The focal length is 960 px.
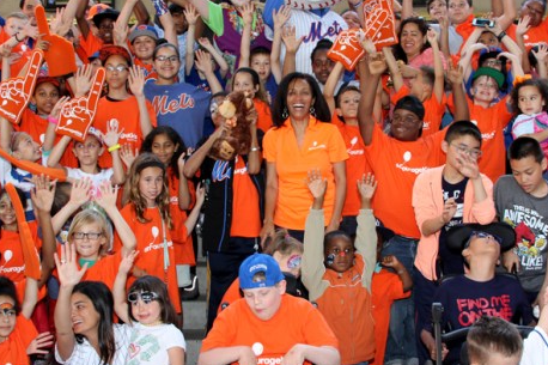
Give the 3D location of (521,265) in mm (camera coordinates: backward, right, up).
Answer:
(-5987, 1539, -514)

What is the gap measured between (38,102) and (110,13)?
5.36 ft

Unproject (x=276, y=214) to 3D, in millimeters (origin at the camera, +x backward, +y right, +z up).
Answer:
(-6693, 21, -224)

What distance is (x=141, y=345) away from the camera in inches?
209

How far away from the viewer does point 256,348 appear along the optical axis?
502 cm

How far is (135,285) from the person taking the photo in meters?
5.39

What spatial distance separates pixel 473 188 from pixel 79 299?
2.48 m

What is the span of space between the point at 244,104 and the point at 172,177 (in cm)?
93

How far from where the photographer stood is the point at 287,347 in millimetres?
5009

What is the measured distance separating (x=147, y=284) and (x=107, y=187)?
948 millimetres

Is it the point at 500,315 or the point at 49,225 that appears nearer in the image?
the point at 500,315

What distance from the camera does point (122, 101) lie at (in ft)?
25.3

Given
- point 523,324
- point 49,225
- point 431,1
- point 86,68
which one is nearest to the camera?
point 523,324

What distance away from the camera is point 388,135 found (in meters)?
7.16

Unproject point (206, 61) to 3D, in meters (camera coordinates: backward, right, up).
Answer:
(-8.16, -0.57, 1.02)

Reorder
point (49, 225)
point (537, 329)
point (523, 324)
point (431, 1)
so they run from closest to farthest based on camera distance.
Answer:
point (537, 329) < point (523, 324) < point (49, 225) < point (431, 1)

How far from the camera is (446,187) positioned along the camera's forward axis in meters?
6.14

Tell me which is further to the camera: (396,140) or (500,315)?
(396,140)

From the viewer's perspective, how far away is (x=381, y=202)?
669 cm

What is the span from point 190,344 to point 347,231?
4.45 feet

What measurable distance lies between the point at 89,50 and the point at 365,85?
3387 millimetres

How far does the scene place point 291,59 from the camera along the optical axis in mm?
7758

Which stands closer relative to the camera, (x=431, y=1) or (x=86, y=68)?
(x=86, y=68)
